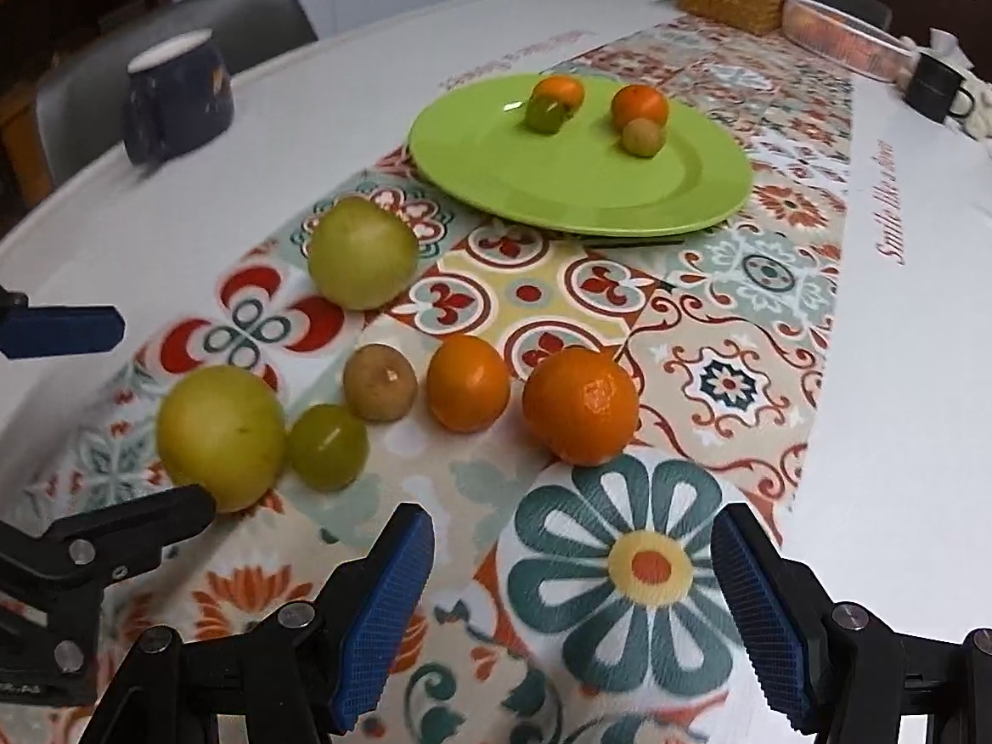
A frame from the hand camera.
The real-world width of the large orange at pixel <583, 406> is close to 3.9 cm.
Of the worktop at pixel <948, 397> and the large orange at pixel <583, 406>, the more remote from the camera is the worktop.
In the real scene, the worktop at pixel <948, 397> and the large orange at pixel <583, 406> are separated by 21.5 cm, point to point.
